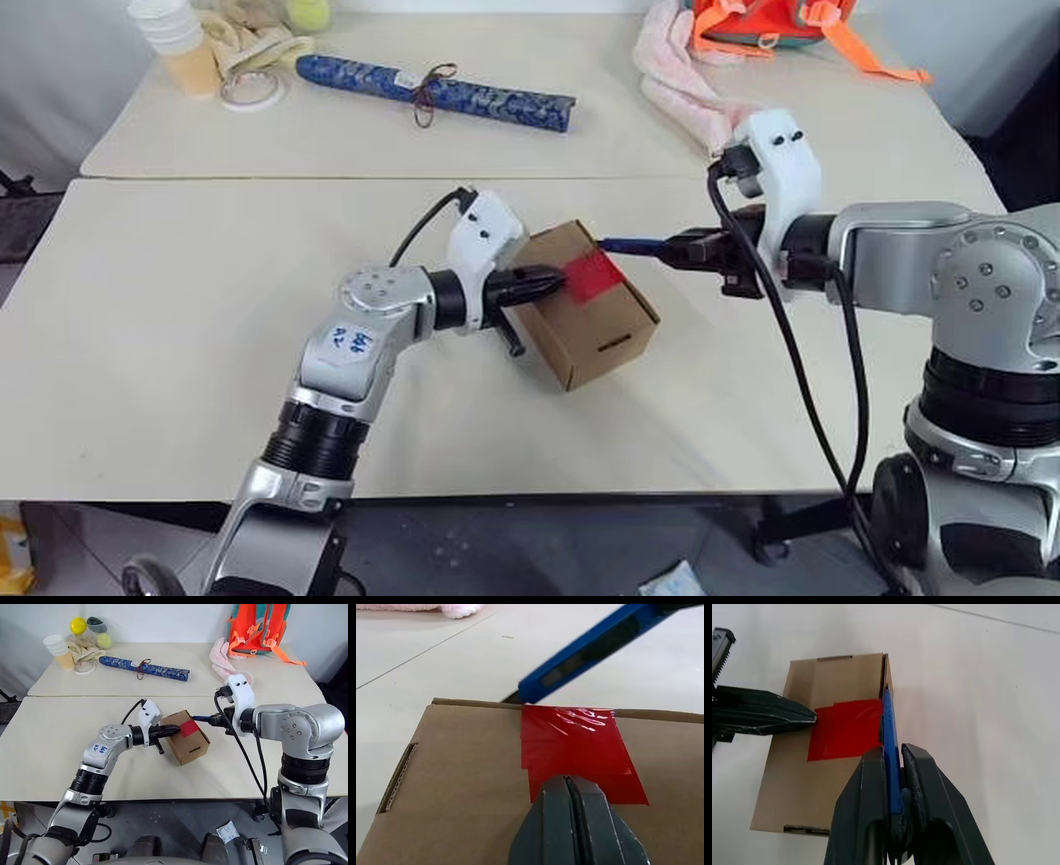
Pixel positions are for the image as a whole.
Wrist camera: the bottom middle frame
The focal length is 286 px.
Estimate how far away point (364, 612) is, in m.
0.332
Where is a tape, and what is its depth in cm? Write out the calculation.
Position in the image: (578, 748)
Edge pixels: (521, 753), (629, 756)
Span in the image = sqrt((629 - 521)^2 + (756 - 753)^2) = 108 px
Real span: about 4.5 cm
Distance from the camera = focal length * real span / span in the image = 286 * 4.5 / 108 = 11.9 cm
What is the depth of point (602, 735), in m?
0.129
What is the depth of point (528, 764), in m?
0.114
